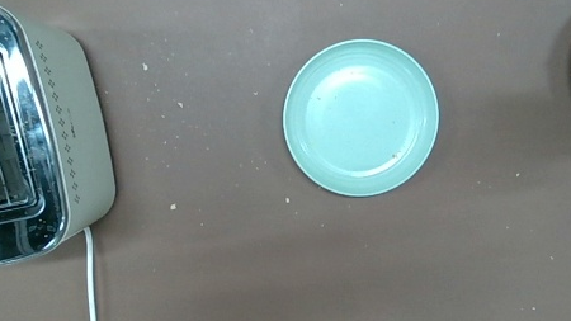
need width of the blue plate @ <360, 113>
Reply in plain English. Probably around 19.8 centimetres.
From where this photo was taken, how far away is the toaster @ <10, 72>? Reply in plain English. Depth: 44.9 centimetres.
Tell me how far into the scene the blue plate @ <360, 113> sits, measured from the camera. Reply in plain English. I'd say 63.6 centimetres.
